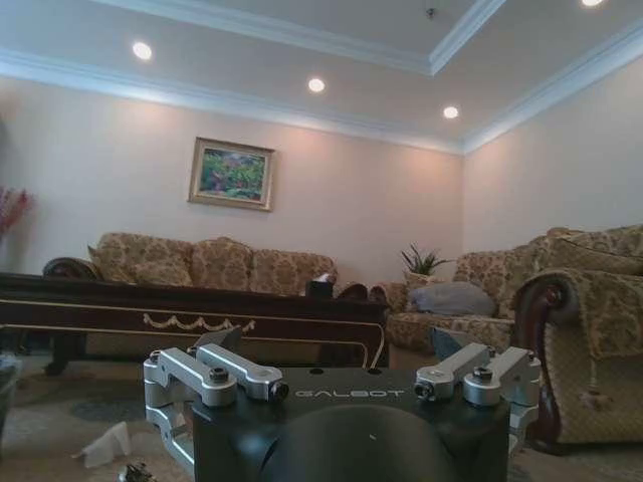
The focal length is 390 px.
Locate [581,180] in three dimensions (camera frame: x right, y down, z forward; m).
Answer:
(2.093, -0.513, 3.100)

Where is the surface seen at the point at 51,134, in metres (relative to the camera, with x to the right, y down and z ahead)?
(-2.477, -1.035, 3.640)

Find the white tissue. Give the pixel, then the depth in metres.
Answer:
(105, 444), 1.105 metres

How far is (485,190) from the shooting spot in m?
4.26

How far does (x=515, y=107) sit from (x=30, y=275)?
417.0cm

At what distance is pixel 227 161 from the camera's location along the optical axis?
4.01m

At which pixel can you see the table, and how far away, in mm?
[202, 312], 1702 mm

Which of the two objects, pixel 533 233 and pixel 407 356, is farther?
pixel 533 233

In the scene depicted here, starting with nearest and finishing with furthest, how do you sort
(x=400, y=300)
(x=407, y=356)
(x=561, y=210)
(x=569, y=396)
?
1. (x=569, y=396)
2. (x=407, y=356)
3. (x=400, y=300)
4. (x=561, y=210)

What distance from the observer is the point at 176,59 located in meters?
3.56

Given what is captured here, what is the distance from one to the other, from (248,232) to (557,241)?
2.87 metres

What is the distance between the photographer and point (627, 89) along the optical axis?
2815 millimetres

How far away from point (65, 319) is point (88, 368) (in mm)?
1039

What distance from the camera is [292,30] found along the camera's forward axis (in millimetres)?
3212

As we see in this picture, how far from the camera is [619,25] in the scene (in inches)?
109.99

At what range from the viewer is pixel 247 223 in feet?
13.06

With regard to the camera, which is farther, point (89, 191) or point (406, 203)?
point (406, 203)

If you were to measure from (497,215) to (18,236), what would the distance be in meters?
4.53

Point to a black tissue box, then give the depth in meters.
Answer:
(322, 286), 2.039 meters

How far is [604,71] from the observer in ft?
9.87
